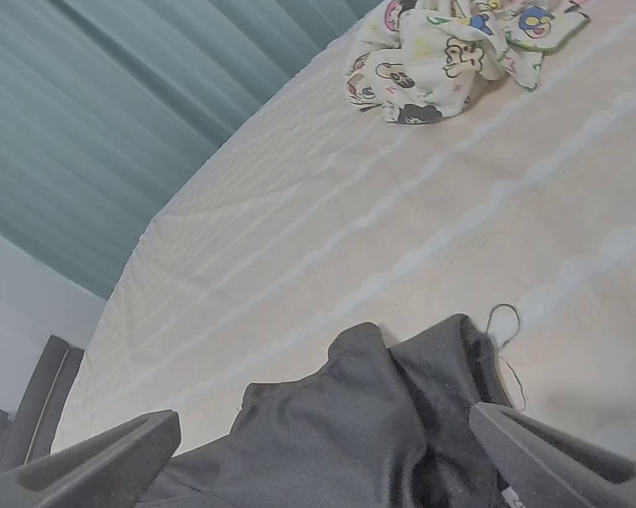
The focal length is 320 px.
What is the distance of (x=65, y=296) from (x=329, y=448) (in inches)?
107.01

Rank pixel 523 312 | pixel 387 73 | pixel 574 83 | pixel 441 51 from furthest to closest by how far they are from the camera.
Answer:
pixel 387 73
pixel 441 51
pixel 574 83
pixel 523 312

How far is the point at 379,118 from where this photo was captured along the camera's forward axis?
0.375 m

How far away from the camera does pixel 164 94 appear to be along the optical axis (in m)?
1.356

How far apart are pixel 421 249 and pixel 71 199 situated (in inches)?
86.60

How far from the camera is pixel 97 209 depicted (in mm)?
1756

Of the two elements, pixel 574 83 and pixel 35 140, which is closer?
pixel 574 83

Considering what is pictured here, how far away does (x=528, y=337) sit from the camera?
13.9 cm

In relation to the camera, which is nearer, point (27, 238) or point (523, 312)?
point (523, 312)

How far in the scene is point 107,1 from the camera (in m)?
1.022

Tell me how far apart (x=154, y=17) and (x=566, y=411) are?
1.720 metres

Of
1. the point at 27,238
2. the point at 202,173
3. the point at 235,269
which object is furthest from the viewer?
the point at 27,238

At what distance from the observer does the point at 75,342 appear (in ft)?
6.434

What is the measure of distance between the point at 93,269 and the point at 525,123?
2632mm

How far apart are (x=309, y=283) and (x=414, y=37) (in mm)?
248

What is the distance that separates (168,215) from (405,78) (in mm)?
1059

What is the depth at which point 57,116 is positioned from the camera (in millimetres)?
1329

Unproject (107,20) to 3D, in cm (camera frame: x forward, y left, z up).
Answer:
(108.1, 95.3, 106.3)

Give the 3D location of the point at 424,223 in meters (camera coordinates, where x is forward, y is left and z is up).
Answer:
(0.231, -0.080, 0.022)

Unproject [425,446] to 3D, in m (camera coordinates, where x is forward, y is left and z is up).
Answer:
(0.129, -0.050, -0.088)

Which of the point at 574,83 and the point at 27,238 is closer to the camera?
the point at 574,83

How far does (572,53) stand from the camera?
8.14 inches

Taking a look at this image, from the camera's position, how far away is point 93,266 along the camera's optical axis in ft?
6.754
